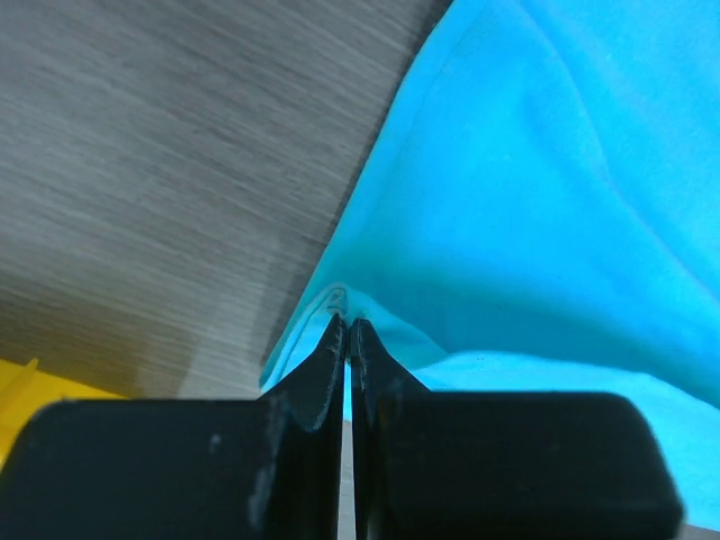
[request] Could you tell me how far apart pixel [182, 24] and pixel [500, 170] really are? (Unit: cm) Return JSON.
[reply] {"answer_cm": 13.6}
[request] If you measured straight from pixel [210, 165] to pixel [671, 215] with a ruler, what would you get? (Unit: cm) Return JSON.
[reply] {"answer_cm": 21.6}
[request] Using depth, how far is pixel [210, 334] from pixel [35, 29]? (Unit: cm) Return JSON.
[reply] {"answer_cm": 12.6}
[request] Does pixel [500, 170] fall at a range of less than 40 cm from the camera? Return JSON.
[reply] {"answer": true}
[request] i need the depth for pixel [210, 334]
(Unit: cm) Return JSON.
[reply] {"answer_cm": 19.4}
